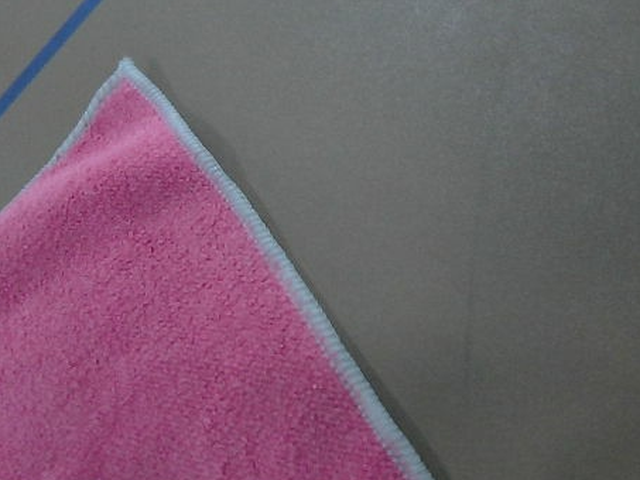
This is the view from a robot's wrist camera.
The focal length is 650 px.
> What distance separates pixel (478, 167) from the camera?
About 0.189 m from the camera.
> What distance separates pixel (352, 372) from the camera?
About 0.190 m from the camera.
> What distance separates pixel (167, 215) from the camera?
About 0.241 m from the camera.
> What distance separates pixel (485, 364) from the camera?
About 0.174 m from the camera.
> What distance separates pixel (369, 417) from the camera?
About 0.184 m from the camera.
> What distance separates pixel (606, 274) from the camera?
About 0.164 m from the camera.
